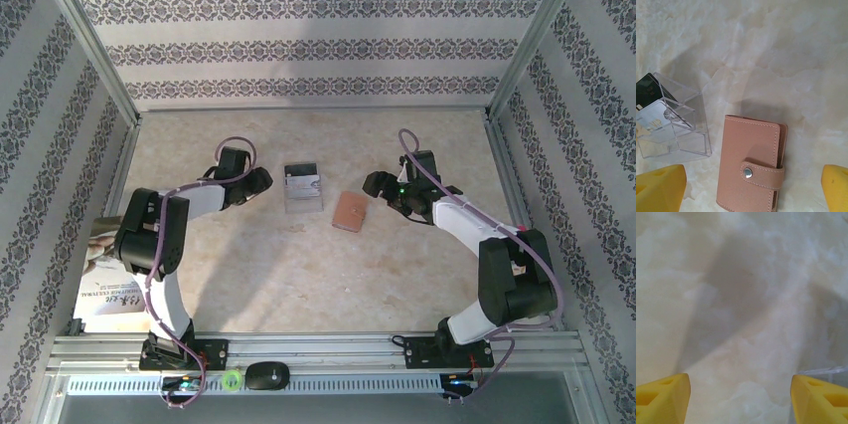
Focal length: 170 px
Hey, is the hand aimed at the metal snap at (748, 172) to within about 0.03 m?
No.
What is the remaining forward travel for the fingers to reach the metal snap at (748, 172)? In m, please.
About 0.058 m.
